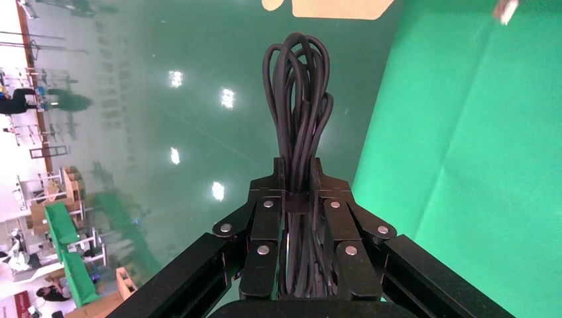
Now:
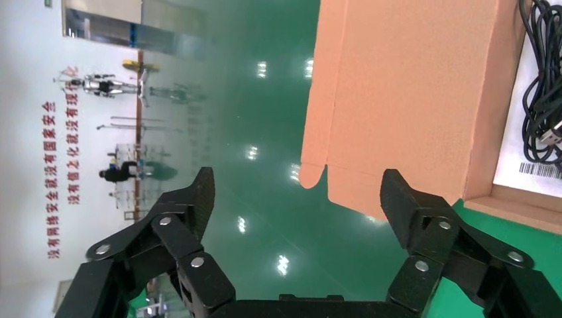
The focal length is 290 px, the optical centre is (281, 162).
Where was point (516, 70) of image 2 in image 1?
out of view
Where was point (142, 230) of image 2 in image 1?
on the gripper
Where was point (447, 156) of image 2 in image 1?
out of view
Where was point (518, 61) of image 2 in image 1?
out of view
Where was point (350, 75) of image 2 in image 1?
out of view
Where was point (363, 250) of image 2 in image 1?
hidden
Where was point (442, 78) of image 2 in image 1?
out of view
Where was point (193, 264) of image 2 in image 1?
on the gripper
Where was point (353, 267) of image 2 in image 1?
hidden
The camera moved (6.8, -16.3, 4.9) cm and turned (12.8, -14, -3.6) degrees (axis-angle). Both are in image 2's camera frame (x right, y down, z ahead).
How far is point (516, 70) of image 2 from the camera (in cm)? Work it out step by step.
Same point in image 1: out of view, so can't triangulate
Estimated depth ≈ 25.6 cm
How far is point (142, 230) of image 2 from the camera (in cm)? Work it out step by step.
Same point in image 1: it moves with the camera, so can't triangulate
Estimated depth ≈ 10.6 cm
